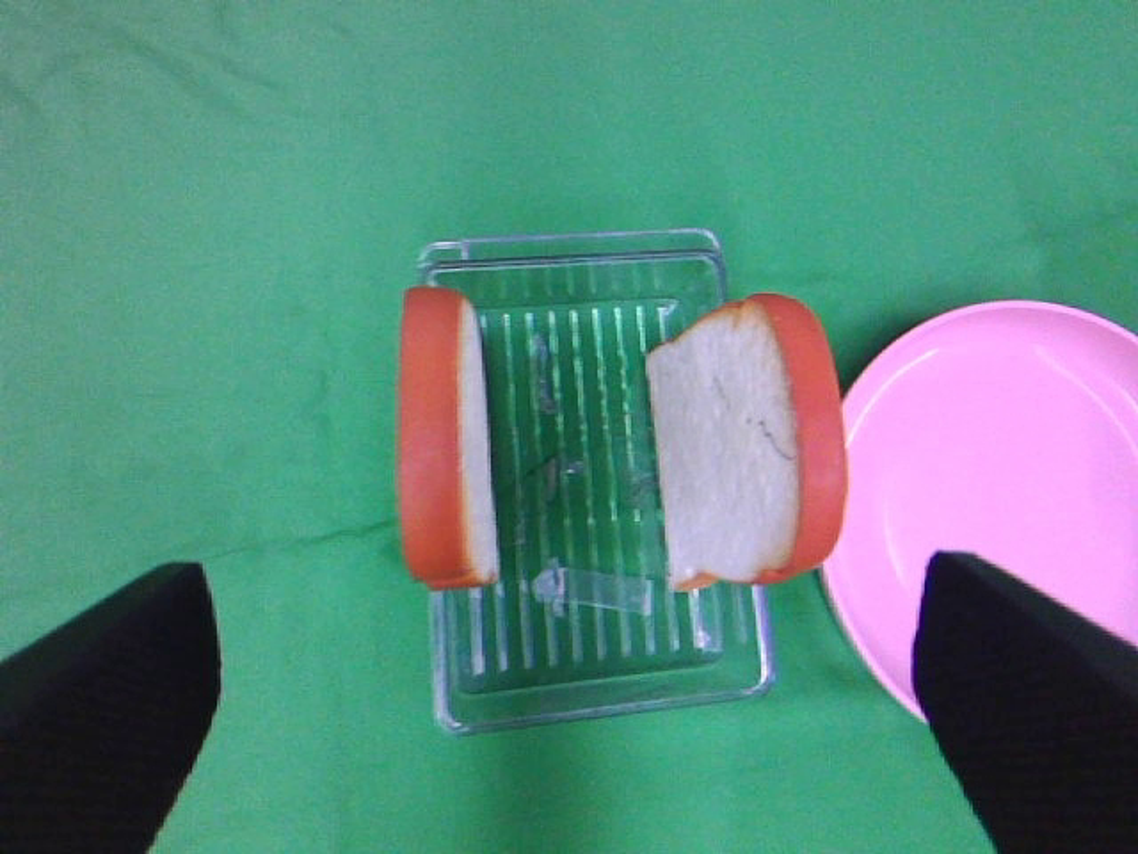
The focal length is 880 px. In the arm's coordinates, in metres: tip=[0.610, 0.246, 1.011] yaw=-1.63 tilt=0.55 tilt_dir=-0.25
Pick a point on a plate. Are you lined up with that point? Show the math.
Plate: at (993, 418)
Where the gripper would land: (490, 571)
Error right in the image: about 0.247 m
Error up in the image: about 0.074 m
Image right, in the arm's axes = (cos(yaw), sin(yaw)) = (cos(-1.63), sin(-1.63)) = (-0.059, -0.998)
Image up, in the arm's axes = (-sin(yaw), cos(yaw)) = (0.998, -0.059)
Move = error right * image right + error up * image up = 0.247 * (-0.059, -0.998) + 0.074 * (0.998, -0.059) = (0.059, -0.251) m
Target = tip + move = (0.610, 0.246) + (0.059, -0.251) = (0.669, -0.005) m
Distance to move = sqrt(0.059^2 + (-0.251)^2) = 0.258 m
Lined up (within 0.02 m)? 0.258 >= 0.02, so no
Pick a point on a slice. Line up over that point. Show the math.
Slice: at (445, 427)
Where the gripper would land: (490, 571)
Error right in the image: about -0.017 m
Error up in the image: about 0.044 m
Image right, in the arm's axes = (cos(yaw), sin(yaw)) = (cos(-1.63), sin(-1.63)) = (-0.059, -0.998)
Image up, in the arm's axes = (-sin(yaw), cos(yaw)) = (0.998, -0.059)
Move = error right * image right + error up * image up = -0.017 * (-0.059, -0.998) + 0.044 * (0.998, -0.059) = (0.045, 0.014) m
Target = tip + move = (0.610, 0.246) + (0.045, 0.014) = (0.655, 0.260) m
Distance to move = sqrt(0.045^2 + 0.014^2) = 0.047 m
Lined up already (within 0.02 m)? 0.047 >= 0.02, so no
